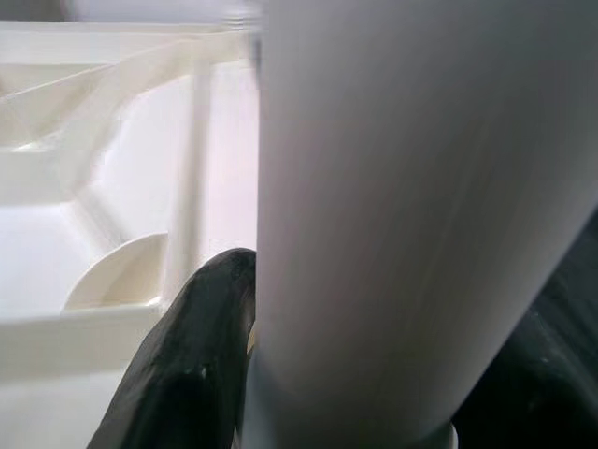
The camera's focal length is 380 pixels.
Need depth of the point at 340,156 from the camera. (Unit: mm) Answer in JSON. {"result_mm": 50}
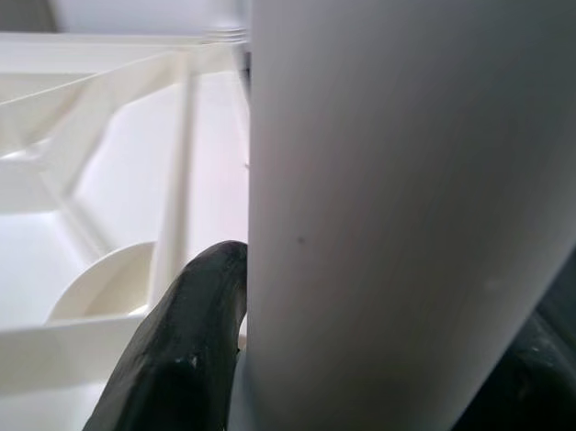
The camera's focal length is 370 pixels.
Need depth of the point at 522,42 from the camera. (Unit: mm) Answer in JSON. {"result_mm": 44}
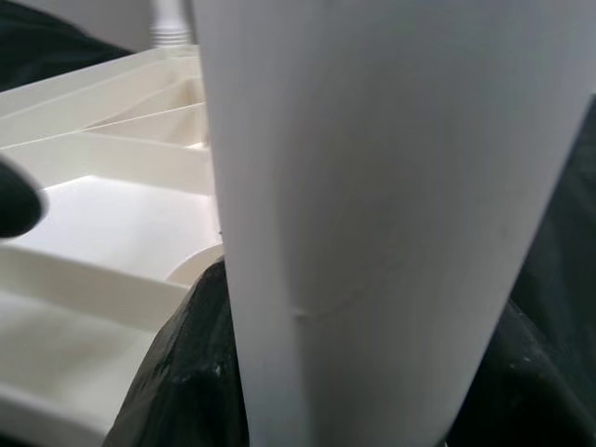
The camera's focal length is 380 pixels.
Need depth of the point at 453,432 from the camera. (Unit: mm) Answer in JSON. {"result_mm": 60}
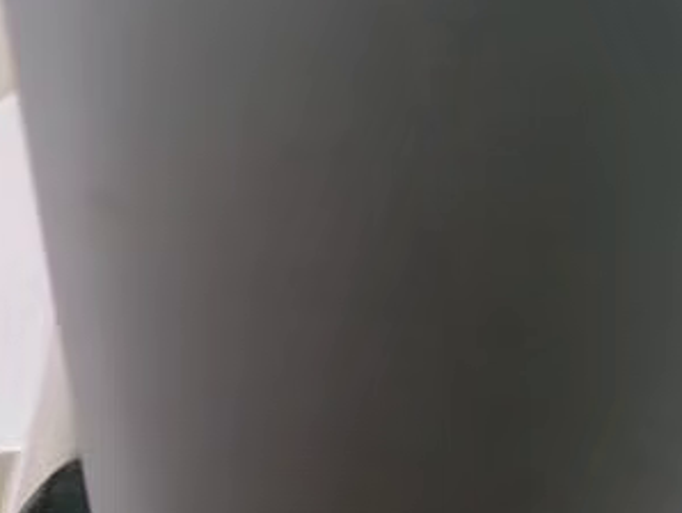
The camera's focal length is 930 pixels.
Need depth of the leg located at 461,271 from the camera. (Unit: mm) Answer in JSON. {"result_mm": 51}
